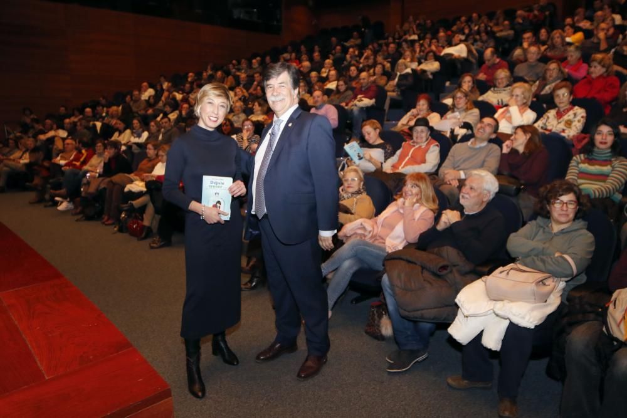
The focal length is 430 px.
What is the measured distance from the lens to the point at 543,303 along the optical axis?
6.06ft

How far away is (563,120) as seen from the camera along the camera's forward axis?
3.80m

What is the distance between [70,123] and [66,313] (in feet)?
29.3

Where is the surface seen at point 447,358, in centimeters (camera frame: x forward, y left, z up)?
(230, -71, -79)

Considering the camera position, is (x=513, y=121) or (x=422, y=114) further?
(x=422, y=114)

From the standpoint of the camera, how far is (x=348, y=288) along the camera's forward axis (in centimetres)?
300

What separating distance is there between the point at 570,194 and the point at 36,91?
1203cm

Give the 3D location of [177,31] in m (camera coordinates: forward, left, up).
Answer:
(12.75, 4.00, 5.20)

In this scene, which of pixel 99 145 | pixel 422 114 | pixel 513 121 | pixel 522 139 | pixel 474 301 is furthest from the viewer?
pixel 99 145

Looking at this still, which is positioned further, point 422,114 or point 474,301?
point 422,114

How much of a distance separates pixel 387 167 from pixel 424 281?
6.75 ft

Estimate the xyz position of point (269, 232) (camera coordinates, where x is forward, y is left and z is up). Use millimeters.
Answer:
(2041, 204, -112)

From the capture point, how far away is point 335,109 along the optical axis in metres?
5.12

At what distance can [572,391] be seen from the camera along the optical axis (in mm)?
1707

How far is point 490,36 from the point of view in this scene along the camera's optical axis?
741cm

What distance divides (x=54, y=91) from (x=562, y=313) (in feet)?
40.1

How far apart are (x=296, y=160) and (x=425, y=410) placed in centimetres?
121

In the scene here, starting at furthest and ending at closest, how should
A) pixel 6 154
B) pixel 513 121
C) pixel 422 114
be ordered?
1. pixel 6 154
2. pixel 422 114
3. pixel 513 121

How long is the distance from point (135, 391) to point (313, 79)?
7.35 meters

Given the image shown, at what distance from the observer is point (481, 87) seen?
17.4ft

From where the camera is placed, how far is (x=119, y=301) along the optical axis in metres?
3.04

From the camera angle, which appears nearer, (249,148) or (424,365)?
(424,365)

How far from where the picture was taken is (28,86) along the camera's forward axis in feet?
34.6
